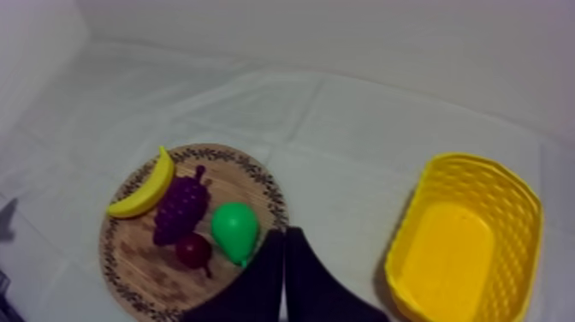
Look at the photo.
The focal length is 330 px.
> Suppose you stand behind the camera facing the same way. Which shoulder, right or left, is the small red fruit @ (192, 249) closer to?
left
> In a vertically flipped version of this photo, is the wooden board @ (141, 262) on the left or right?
left
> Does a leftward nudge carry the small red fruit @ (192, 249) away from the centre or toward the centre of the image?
away from the centre
